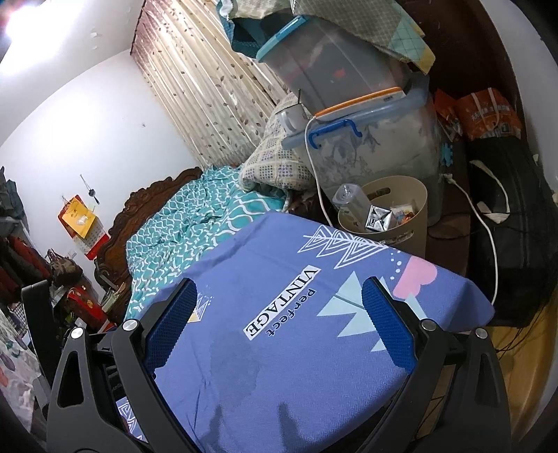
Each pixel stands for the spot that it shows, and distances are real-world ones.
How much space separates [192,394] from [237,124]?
5.883ft

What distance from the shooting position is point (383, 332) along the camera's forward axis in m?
0.08

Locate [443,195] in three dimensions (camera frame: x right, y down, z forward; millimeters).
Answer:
(584, -102, 594)

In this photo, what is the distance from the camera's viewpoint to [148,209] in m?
2.04

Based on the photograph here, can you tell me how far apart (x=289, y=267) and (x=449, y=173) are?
27.81 inches

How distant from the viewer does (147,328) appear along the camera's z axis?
6.8 centimetres

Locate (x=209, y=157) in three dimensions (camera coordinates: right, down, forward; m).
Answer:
(-0.810, -0.778, 2.330)

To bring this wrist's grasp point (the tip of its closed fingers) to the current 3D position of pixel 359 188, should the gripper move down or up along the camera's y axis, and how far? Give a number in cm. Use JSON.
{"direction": "up", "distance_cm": 11.3}

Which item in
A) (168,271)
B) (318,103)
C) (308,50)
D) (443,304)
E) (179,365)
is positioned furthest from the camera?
(168,271)

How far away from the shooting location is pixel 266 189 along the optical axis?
0.98 metres

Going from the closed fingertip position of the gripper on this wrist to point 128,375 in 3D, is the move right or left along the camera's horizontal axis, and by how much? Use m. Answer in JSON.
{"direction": "left", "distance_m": 0.049}

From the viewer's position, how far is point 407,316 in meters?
0.07

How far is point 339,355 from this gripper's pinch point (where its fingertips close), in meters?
0.16

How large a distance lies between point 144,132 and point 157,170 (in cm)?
51.8

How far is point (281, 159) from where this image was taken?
0.76 meters

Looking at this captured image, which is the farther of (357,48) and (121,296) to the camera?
(121,296)

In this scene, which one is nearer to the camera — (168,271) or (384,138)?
(384,138)

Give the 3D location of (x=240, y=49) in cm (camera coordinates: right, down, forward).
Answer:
(-13.6, -61.8, 56.4)

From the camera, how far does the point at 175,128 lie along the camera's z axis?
226.5 cm

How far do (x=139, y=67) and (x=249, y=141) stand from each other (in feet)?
7.00

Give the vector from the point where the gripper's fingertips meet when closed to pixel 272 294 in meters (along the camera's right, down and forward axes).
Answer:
(-0.011, 0.092, 0.248)

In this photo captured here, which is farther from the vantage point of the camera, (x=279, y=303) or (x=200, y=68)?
(x=200, y=68)

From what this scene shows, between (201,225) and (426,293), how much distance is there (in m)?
1.28

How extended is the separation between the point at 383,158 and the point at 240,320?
0.49 metres

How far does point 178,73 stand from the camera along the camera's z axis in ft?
5.14

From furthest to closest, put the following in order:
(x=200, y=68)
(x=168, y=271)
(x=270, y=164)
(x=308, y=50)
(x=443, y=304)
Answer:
(x=200, y=68) → (x=168, y=271) → (x=270, y=164) → (x=308, y=50) → (x=443, y=304)

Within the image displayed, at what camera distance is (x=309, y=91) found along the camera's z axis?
21.09 inches
